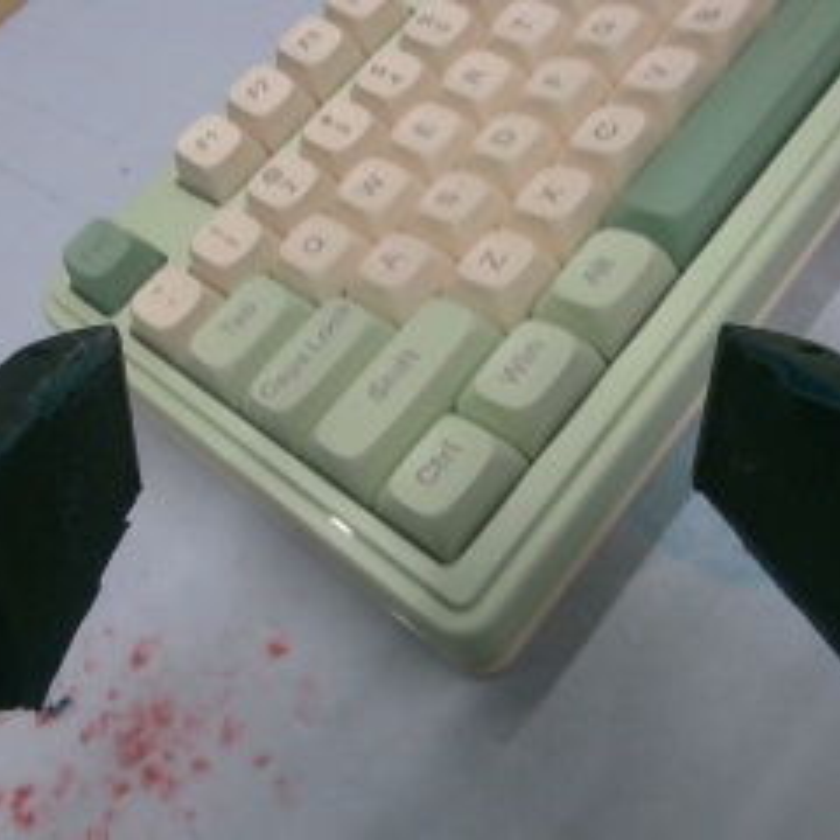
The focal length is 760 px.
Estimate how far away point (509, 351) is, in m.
0.136
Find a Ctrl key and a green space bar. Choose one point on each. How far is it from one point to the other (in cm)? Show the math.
Ctrl key: at (456, 474), depth ~ 12.6 cm
Green space bar: at (680, 201), depth ~ 14.0 cm
Gap in the image plane ~ 6.5 cm
Depth gap = 14.0 - 12.6 = 1.4 cm
Total distance = sqrt(gap in the image plane**2 + depth gap**2) = sqrt(6.5**2 + 1.4**2) = 6.6 cm
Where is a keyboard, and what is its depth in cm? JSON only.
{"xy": [453, 236], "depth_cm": 15.5}
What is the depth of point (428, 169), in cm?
16.7
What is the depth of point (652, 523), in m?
0.140
